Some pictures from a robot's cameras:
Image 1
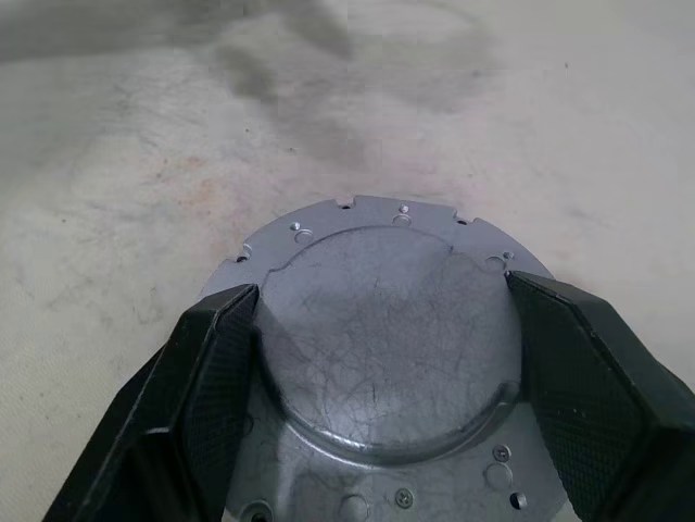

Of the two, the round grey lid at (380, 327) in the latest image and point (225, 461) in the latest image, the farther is the round grey lid at (380, 327) in the latest image.
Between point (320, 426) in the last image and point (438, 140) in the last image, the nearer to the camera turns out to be point (320, 426) in the last image.
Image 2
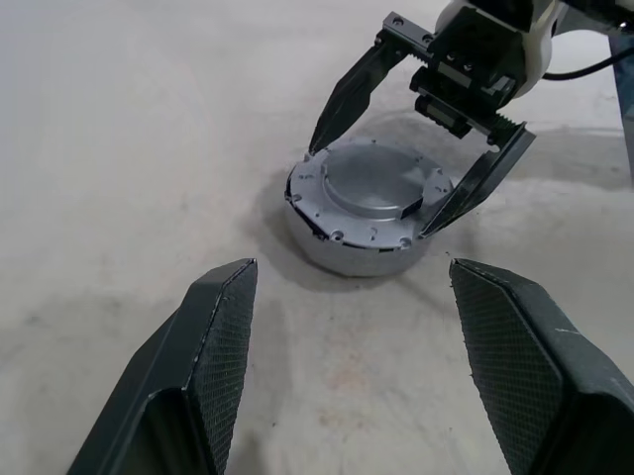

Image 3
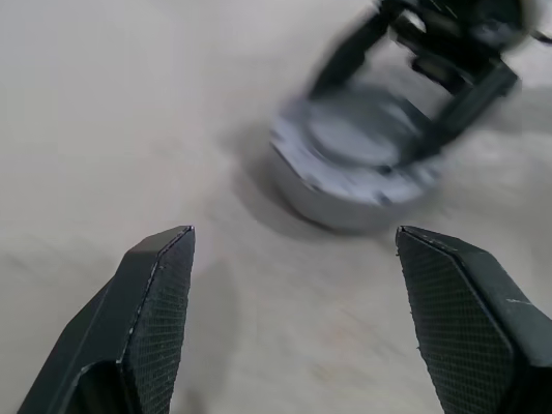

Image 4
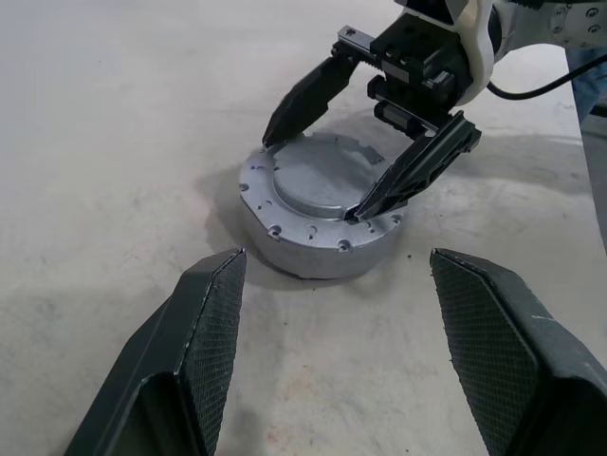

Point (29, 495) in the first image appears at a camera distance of 9.8 cm.
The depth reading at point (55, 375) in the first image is 11.1 cm.
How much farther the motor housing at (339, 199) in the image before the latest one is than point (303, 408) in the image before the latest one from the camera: 3.7 cm.
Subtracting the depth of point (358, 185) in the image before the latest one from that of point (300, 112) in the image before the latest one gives 3.0 cm.
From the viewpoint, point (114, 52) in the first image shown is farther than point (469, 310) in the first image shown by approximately 9.0 cm.
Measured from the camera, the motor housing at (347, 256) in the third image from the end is 19.6 cm away.
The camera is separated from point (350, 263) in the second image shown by 19.9 cm.
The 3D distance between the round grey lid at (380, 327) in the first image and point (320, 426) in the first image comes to 2.5 cm.
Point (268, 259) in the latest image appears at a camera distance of 20.0 cm.
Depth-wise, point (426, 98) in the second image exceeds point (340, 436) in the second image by 6.0 cm.
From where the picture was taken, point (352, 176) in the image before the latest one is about 20.2 cm away.
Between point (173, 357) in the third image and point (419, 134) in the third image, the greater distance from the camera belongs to point (419, 134) in the third image.
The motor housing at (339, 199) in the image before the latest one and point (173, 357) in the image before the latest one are 13.0 cm apart.
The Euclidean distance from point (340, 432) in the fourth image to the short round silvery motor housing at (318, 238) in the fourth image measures 8.3 cm.
